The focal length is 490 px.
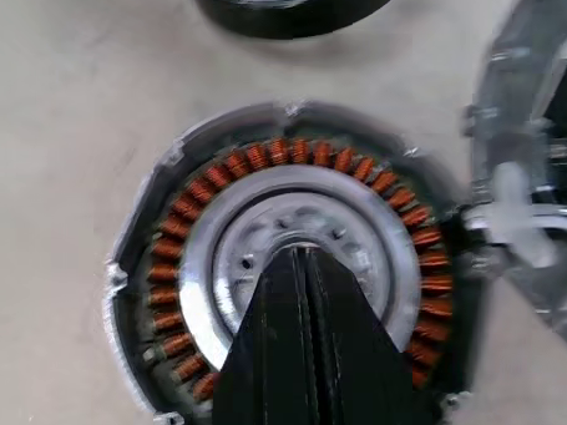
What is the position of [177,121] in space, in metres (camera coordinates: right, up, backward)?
(-0.034, 0.029, -0.155)

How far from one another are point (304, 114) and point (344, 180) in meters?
0.021

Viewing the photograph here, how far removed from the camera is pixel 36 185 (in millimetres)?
144

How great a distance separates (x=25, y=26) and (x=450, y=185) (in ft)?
0.477

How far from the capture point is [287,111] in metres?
0.132

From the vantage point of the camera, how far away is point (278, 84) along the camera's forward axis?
163 mm

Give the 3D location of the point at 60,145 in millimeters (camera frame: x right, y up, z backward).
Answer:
(-69, 21, -148)

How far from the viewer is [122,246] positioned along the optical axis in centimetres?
11.5

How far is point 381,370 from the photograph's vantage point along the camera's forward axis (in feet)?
0.226

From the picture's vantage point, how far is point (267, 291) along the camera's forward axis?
0.083m

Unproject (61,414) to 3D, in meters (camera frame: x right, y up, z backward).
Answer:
(-0.058, -0.053, -0.127)

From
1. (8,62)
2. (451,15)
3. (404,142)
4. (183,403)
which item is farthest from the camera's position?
(451,15)

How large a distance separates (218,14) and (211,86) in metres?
0.023

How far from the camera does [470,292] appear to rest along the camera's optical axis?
12.5 cm

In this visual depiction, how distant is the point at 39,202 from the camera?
0.142m

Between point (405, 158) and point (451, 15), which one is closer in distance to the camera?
point (405, 158)

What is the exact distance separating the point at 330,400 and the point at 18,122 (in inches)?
5.26

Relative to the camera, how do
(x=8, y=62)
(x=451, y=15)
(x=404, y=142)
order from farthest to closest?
1. (x=451, y=15)
2. (x=8, y=62)
3. (x=404, y=142)

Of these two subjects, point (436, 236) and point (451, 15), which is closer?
point (436, 236)

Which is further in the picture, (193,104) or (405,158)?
(193,104)

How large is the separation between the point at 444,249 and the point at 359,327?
2.51 inches

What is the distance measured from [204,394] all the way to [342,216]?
54 millimetres

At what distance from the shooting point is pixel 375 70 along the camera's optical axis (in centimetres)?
16.9
